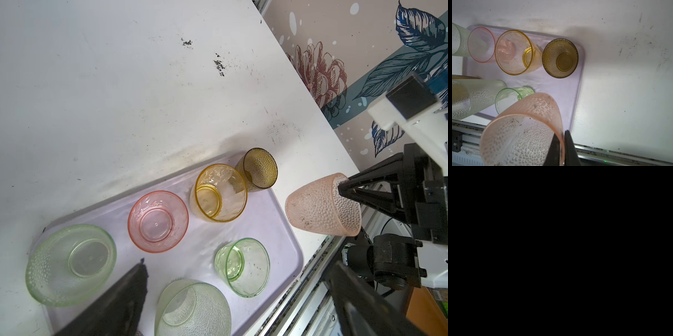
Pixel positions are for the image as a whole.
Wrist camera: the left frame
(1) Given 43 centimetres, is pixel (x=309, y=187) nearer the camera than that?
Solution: Yep
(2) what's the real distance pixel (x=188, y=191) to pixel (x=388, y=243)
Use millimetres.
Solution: 404 millimetres
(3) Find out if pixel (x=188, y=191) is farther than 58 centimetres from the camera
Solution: Nope
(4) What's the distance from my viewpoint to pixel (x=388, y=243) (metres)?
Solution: 0.354 metres
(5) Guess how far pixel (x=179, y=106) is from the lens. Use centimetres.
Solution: 40.9 centimetres
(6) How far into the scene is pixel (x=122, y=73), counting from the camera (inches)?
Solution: 15.1 inches
